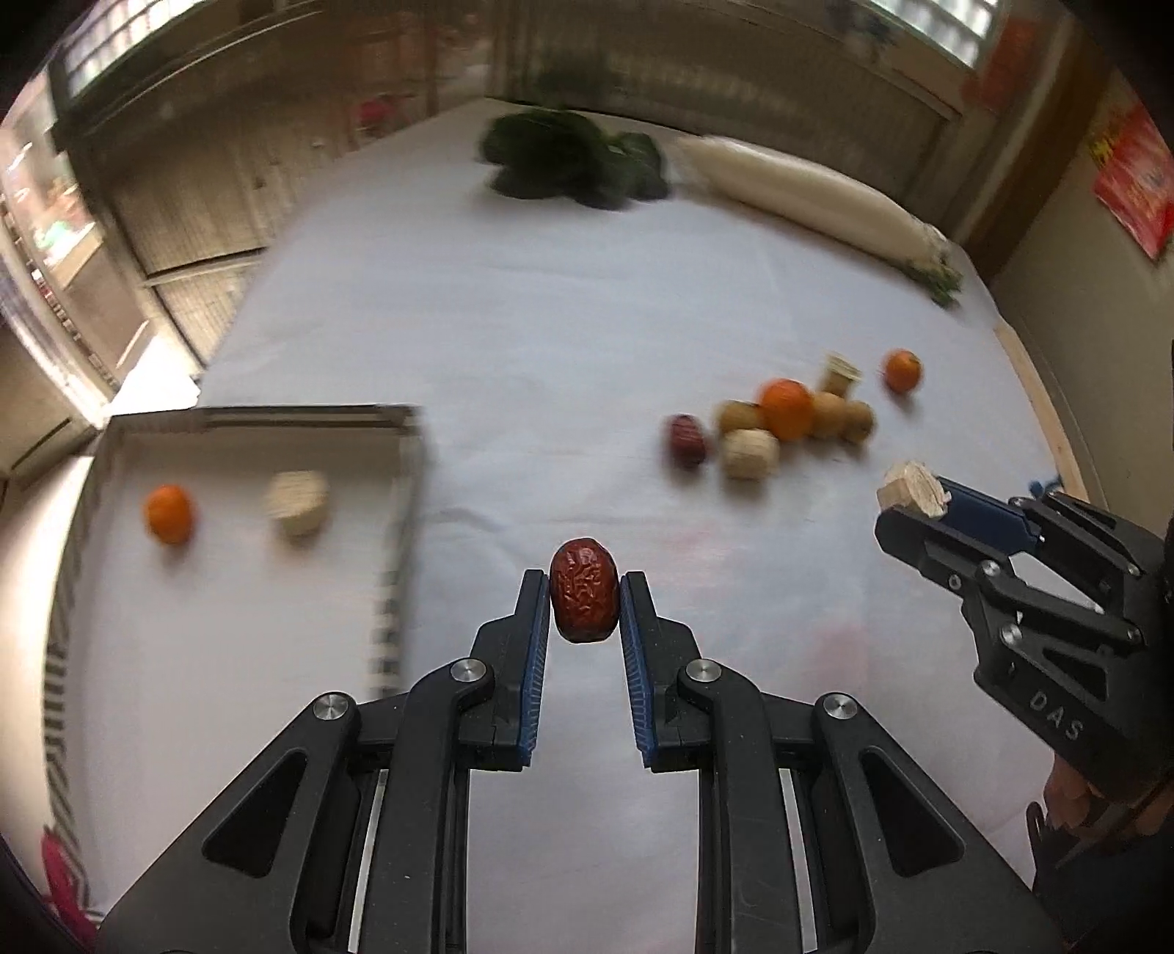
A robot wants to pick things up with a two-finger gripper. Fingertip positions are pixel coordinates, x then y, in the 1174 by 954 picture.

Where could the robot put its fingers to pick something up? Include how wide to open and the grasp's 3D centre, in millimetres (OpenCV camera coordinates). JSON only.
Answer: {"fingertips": [[668, 409], [699, 488]], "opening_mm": 47, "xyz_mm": [51, -16, 222]}

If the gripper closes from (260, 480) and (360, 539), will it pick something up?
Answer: Yes

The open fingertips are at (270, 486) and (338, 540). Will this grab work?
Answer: Yes

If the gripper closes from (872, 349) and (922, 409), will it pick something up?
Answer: Yes

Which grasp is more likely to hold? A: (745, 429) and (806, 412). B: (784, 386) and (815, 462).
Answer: B

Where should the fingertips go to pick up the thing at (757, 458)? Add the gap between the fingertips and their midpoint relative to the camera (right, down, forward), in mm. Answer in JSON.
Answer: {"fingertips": [[754, 387], [801, 456]], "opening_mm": 48, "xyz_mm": [109, -33, 233]}

